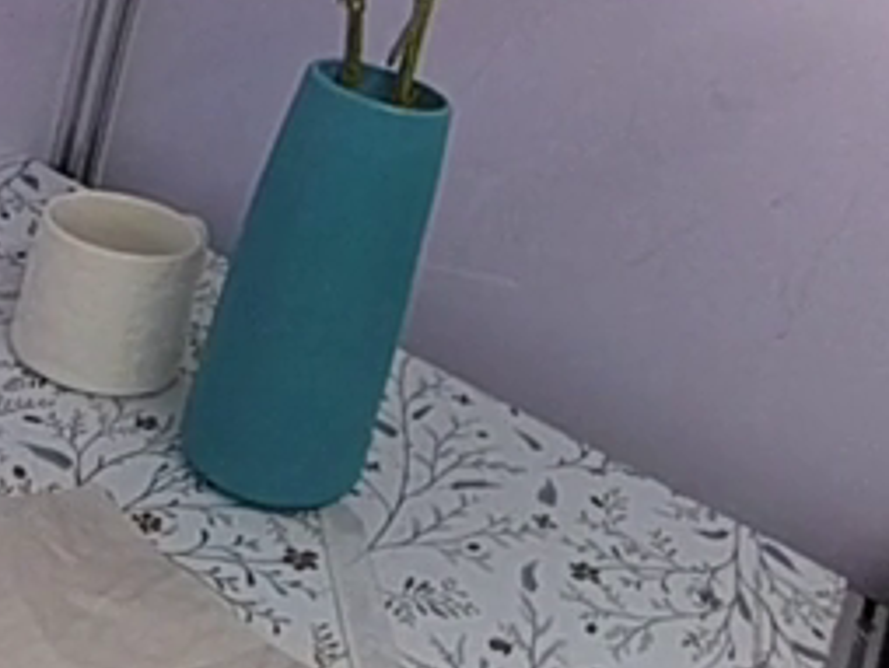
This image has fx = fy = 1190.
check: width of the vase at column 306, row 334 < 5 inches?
yes
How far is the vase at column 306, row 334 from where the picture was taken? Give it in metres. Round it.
The camera is 0.55 metres from the vase at column 306, row 334.
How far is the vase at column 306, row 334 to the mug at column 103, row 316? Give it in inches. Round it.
Roughly 5 inches in a straight line.
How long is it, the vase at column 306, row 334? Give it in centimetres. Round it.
About 22 centimetres.
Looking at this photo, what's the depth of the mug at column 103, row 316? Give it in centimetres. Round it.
I'd say 61 centimetres.
